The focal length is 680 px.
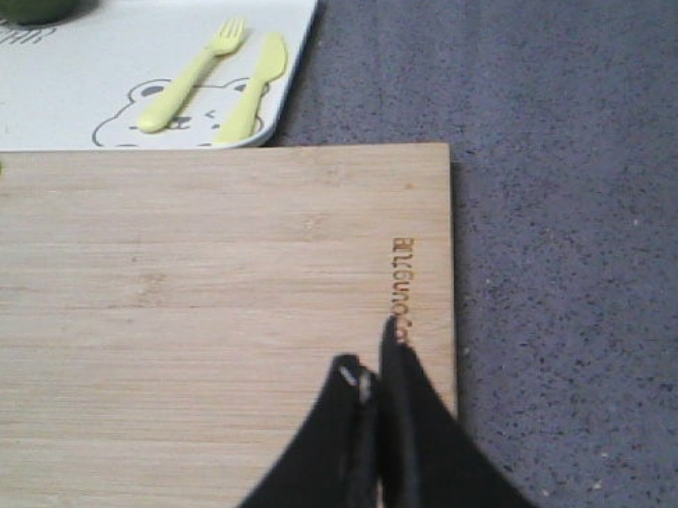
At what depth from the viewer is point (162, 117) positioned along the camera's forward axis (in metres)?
0.46

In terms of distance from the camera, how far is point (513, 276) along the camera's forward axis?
334 millimetres

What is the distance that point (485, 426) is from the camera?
10.88 inches

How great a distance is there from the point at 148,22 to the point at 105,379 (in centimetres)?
39.5

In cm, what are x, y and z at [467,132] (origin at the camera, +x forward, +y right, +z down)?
(42.9, 8.1, -7.7)

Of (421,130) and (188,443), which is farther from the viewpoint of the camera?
(421,130)

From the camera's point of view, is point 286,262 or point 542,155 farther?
point 542,155

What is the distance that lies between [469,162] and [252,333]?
0.590 feet

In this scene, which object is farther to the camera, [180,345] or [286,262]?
[286,262]

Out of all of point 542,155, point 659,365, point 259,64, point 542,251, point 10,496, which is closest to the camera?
point 10,496

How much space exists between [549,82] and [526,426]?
275 mm

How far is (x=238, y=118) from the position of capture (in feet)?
1.48

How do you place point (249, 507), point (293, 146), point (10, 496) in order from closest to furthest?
point (249, 507)
point (10, 496)
point (293, 146)

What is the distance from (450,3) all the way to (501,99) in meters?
0.16

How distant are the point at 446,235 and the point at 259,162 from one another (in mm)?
125

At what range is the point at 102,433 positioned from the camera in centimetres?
27.5

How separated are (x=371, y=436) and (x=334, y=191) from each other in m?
0.29

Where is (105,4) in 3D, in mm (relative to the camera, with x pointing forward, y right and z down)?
(628, -214, -228)

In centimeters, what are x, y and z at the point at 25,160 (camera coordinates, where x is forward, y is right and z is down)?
(42.2, -18.9, -5.7)

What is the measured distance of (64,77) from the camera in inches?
20.85

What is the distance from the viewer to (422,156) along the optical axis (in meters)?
0.39

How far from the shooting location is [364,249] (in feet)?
1.10

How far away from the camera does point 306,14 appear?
1.871 feet
